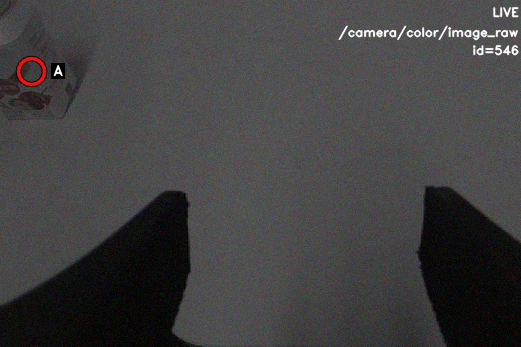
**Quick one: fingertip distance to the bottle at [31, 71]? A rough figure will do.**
It measures 374 mm.

